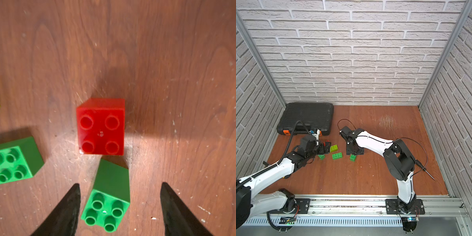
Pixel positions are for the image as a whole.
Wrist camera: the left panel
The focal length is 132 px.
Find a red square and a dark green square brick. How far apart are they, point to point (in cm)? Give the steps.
Red square: at (101, 126), depth: about 8.6 cm
Dark green square brick: at (108, 201), depth: about 10.3 cm
Offset in the image plane: about 5.5 cm
Depth offset = 10.3 - 8.6 = 1.7 cm
Total distance = sqrt(offset in the image plane^2 + depth offset^2) = sqrt(5.5^2 + 1.7^2) = 5.8 cm
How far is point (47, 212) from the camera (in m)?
0.155
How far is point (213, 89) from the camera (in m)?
0.119
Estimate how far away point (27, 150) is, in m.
0.123
